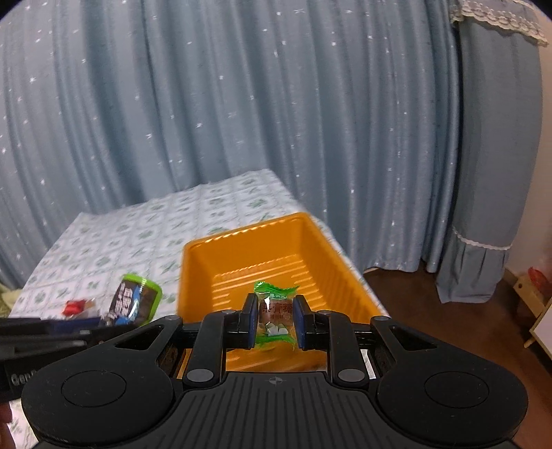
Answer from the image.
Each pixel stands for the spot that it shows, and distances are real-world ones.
* **dist the point at (371, 335) to the point at (478, 151):** 109cm
* **distant one of the point at (165, 292), the point at (321, 161):** the point at (321, 161)
* **depth of the point at (478, 151):** 75cm
* **distance camera to the point at (371, 335):** 8cm
* **the point at (133, 280) to the point at (217, 142) straight line:** 78cm
* **depth gap the point at (205, 289) vs the point at (133, 280):** 20cm
